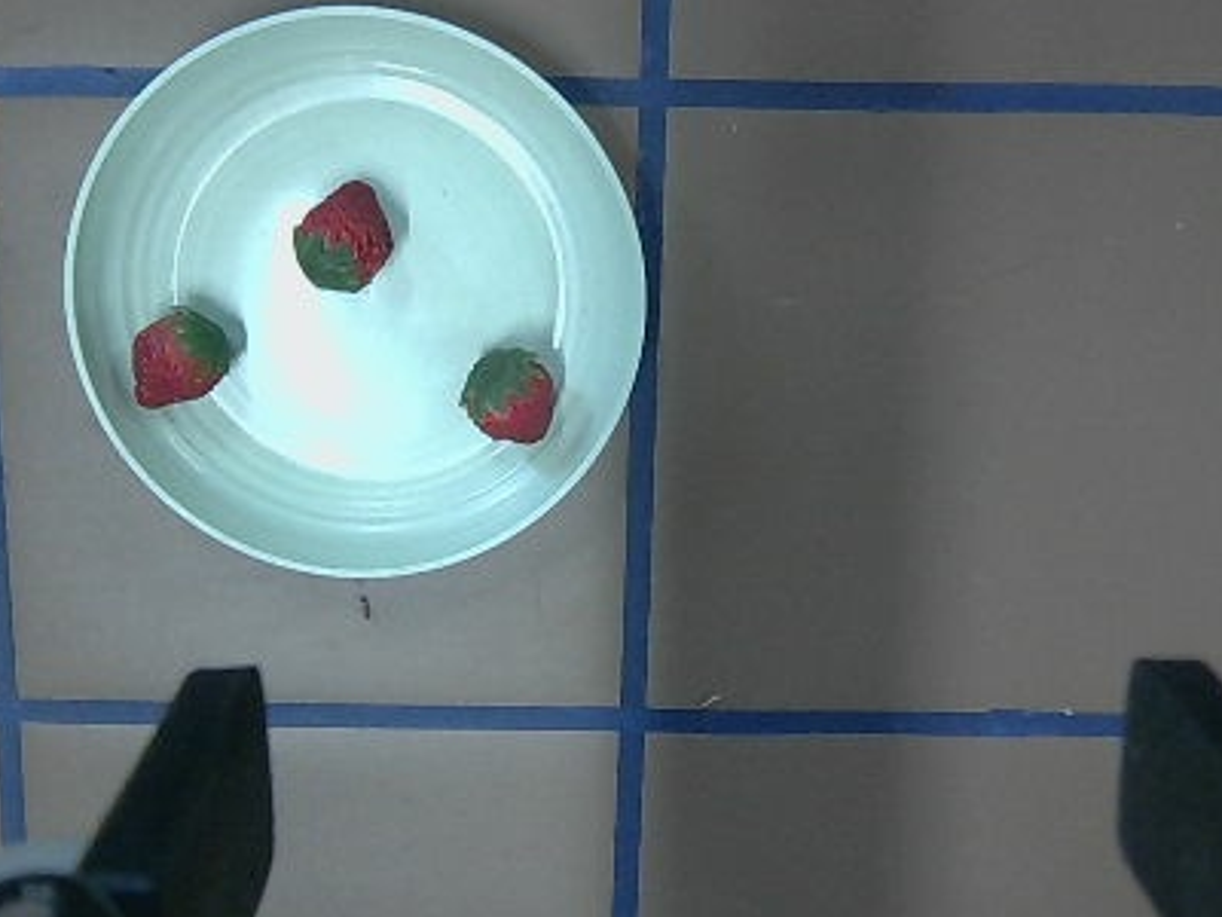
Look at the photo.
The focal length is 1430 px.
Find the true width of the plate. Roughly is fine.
approx. 196 mm
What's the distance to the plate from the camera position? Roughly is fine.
approx. 500 mm
